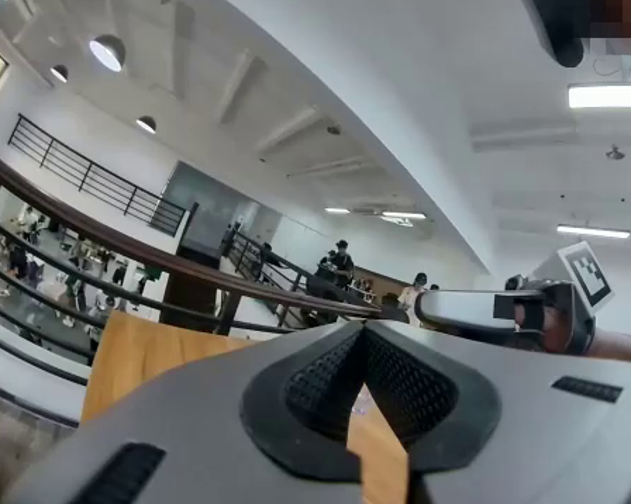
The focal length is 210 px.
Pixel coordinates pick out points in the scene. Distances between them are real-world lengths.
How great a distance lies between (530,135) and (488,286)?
303.8cm

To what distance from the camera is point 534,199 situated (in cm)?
223.0

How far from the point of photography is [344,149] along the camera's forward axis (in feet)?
12.674

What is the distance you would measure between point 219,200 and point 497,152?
21.943 ft

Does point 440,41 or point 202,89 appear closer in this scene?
point 440,41

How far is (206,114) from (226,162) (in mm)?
1400

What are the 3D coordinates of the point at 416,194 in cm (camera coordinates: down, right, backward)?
(-50.9, 90.5, -172.6)

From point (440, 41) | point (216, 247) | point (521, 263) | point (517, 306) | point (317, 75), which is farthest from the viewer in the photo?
point (216, 247)

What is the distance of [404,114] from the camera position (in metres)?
1.354

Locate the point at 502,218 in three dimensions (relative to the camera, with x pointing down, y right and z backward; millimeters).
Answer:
(-546, 3648, -3145)

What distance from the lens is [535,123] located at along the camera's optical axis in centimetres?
127.6

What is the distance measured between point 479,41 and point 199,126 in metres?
6.248

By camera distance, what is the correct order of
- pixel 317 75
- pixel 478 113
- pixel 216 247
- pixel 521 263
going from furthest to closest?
1. pixel 216 247
2. pixel 521 263
3. pixel 478 113
4. pixel 317 75

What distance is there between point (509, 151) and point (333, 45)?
8.461ft

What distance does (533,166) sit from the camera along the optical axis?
176.7cm

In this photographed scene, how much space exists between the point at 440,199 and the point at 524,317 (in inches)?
79.05

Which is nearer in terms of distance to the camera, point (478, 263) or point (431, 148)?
point (431, 148)

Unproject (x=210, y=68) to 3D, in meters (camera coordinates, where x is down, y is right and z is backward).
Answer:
(-3.259, -2.166, -3.026)

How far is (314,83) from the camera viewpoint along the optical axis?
3.152ft

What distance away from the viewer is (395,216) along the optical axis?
4388 millimetres

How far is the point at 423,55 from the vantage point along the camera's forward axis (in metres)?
1.296

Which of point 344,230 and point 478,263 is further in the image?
point 344,230

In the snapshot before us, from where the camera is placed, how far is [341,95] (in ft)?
3.326
